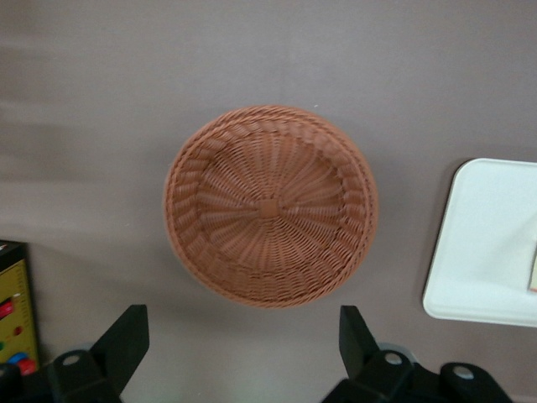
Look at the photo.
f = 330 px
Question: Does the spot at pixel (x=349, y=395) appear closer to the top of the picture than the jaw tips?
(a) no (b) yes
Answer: (a)

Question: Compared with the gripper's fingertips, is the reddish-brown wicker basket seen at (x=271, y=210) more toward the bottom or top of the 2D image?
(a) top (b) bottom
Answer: (a)

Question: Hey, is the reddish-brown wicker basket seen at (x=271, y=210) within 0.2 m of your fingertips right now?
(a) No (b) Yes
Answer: (a)

